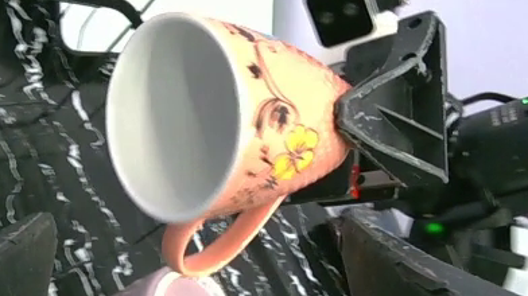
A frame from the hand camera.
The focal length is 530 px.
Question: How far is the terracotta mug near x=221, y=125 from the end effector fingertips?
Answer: ~0.063 m.

